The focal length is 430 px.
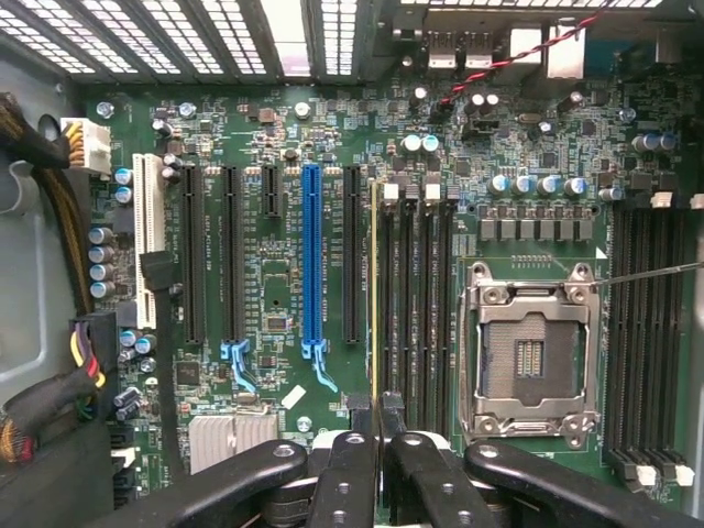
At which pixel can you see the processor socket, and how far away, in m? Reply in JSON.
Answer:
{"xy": [530, 352], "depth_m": 0.232}

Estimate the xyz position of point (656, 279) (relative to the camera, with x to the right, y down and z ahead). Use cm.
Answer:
(16.5, 0.6, 23.2)

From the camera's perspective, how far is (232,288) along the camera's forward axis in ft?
0.724

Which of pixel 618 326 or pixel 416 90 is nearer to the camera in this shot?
pixel 416 90

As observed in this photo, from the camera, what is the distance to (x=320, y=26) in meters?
0.164

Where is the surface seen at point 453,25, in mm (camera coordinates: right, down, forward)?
(48, -114, 201)

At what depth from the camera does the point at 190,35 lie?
0.555 feet

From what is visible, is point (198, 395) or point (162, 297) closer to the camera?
point (162, 297)

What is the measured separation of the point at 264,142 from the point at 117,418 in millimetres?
167

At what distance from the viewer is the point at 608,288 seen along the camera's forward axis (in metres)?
0.234

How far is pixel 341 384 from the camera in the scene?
23.4cm

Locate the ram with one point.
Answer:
[374,298]

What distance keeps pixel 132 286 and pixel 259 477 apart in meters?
0.172

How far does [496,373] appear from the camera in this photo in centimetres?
23.2

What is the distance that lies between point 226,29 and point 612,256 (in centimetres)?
21.9

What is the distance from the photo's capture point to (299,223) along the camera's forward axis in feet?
0.747

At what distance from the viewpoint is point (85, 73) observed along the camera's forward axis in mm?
207

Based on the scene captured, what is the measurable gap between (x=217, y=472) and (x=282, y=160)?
16.8 cm
